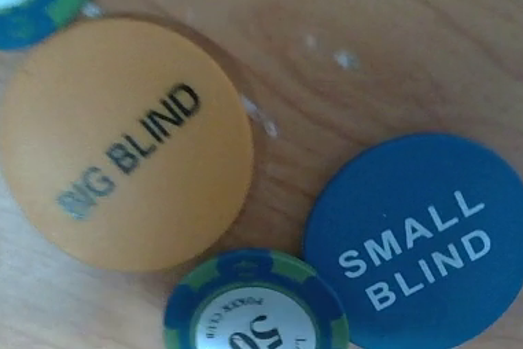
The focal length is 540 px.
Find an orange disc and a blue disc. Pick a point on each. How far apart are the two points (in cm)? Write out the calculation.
Orange disc: pixel (125, 144), depth ≈ 10.2 cm
Blue disc: pixel (419, 243), depth ≈ 11.1 cm
Difference in the image plane ≈ 6.1 cm
Depth difference = 11.1 - 10.2 = 0.9 cm
Total distance = sqrt(difference in the image plane^2 + depth difference^2) = sqrt(6.1^2 + 0.9^2) = 6.2 cm
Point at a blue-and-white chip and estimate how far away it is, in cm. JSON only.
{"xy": [256, 330], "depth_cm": 11.5}
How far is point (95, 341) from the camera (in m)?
0.122
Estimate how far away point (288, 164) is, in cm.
10.8
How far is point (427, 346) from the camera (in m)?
0.120
